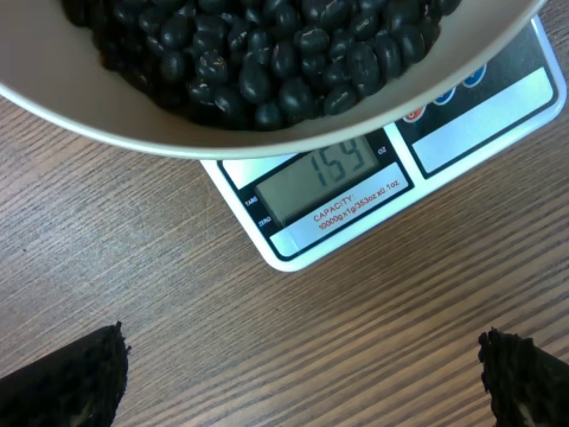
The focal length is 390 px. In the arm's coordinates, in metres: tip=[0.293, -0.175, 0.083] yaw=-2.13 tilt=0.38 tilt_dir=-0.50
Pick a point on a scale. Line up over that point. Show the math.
Scale: pixel (473, 125)
Going straight down, the gripper lands at: (316, 268)
Offset right in the image ≈ 0.067 m
Offset up in the image ≈ 0.068 m
Image right, in the arm's axes = (cos(yaw), sin(yaw)) = (cos(-2.13), sin(-2.13)) = (-0.531, -0.848)
Image up, in the arm's axes = (-sin(yaw), cos(yaw)) = (0.848, -0.531)
Move = offset right * image right + offset up * image up = 0.067 * (-0.531, -0.848) + 0.068 * (0.848, -0.531) = (0.022, -0.093) m
Goal = tip + move = (0.293, -0.175) + (0.022, -0.093) = (0.315, -0.268) m
Length of the move = sqrt(0.022^2 + (-0.093)^2) = 0.096 m
Lined up to begin with (within 0.02 m)? 0.096 >= 0.02, so no
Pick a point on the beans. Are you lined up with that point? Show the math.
Beans: pixel (266, 59)
Going straight down, the gripper lands at: (316, 268)
Offset right in the image ≈ -0.019 m
Offset up in the image ≈ 0.086 m
Image right, in the arm's axes = (cos(yaw), sin(yaw)) = (cos(-2.13), sin(-2.13)) = (-0.531, -0.848)
Image up, in the arm's axes = (-sin(yaw), cos(yaw)) = (0.848, -0.531)
Move = offset right * image right + offset up * image up = -0.019 * (-0.531, -0.848) + 0.086 * (0.848, -0.531) = (0.083, -0.030) m
Goal = tip + move = (0.293, -0.175) + (0.083, -0.030) = (0.376, -0.205) m
Length of the move = sqrt(0.083^2 + (-0.030)^2) = 0.088 m
Lined up (within 0.02 m)? 0.088 >= 0.02, so no
